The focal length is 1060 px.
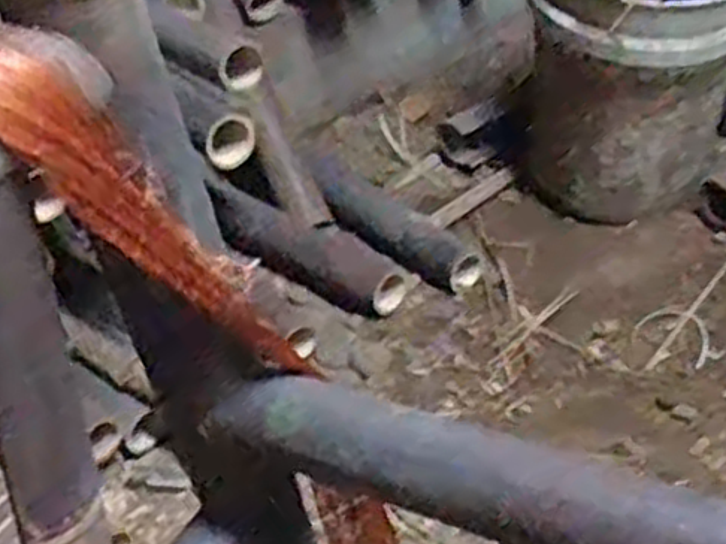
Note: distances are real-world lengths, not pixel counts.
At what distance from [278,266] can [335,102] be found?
1.176 feet

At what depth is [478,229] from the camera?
1.50 metres

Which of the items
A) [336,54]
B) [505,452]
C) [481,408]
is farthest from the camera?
[336,54]

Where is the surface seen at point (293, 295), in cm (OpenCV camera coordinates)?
(-8.8, 3.0, 139.5)

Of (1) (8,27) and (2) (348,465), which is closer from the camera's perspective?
(1) (8,27)

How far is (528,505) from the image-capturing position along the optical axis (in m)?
0.57

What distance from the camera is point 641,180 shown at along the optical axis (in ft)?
4.60

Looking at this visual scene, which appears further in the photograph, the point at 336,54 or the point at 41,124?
the point at 336,54

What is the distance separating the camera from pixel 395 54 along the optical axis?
1797 millimetres

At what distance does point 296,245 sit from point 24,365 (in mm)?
887

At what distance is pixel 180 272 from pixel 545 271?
0.90 meters

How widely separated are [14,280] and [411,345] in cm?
85.6

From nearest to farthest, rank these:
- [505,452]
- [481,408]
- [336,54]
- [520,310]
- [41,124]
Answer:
[41,124]
[505,452]
[481,408]
[520,310]
[336,54]

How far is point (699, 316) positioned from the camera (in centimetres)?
133.6

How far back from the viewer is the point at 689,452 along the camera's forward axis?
3.799 ft

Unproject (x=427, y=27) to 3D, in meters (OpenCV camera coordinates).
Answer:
(0.112, -0.414, 1.789)

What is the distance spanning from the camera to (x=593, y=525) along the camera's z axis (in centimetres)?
55.4

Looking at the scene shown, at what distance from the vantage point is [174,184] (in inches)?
22.42

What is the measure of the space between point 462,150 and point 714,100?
1.300 feet

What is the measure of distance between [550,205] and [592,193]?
103mm

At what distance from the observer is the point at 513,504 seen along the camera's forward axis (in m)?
0.57

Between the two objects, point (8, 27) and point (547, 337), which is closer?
point (8, 27)

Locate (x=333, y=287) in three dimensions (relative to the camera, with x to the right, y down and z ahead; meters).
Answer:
(-0.035, 0.020, 1.386)
